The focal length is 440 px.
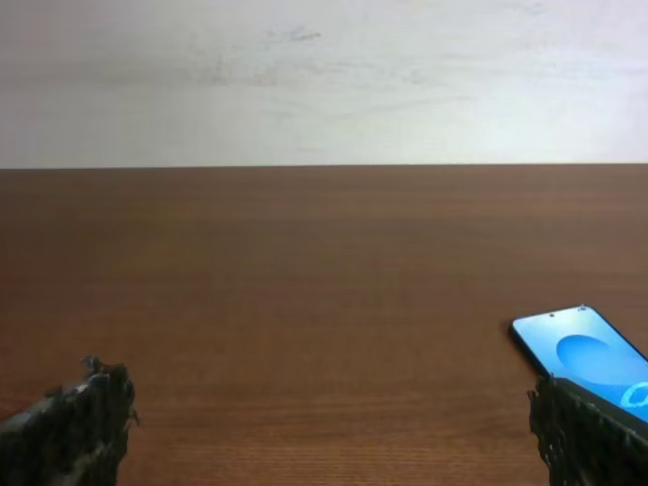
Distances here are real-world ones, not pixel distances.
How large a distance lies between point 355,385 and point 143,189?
41.4 centimetres

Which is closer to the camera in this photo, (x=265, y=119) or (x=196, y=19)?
(x=196, y=19)

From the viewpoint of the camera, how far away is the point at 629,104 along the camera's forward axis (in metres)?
0.561

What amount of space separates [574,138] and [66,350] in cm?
64.0

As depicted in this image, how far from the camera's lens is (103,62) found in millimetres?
572

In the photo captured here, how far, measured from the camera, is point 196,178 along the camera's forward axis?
605mm

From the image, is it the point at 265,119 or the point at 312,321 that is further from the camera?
the point at 265,119

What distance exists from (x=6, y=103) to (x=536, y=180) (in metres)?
0.722

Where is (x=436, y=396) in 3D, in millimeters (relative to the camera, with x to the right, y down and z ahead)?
(77, 104, 295)

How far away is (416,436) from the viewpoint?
27.0cm

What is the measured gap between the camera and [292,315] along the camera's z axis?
0.369m

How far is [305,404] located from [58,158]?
56.1cm

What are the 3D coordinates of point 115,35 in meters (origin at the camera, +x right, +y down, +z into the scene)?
(-0.259, -0.258, 0.554)

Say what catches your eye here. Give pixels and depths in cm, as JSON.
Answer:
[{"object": "pale wall", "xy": [340, 81], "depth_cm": 56.9}]

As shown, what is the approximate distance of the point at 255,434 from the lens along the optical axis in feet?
0.911

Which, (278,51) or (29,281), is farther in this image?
(278,51)

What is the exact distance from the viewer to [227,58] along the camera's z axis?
22.08 inches

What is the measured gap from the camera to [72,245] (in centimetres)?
47.6
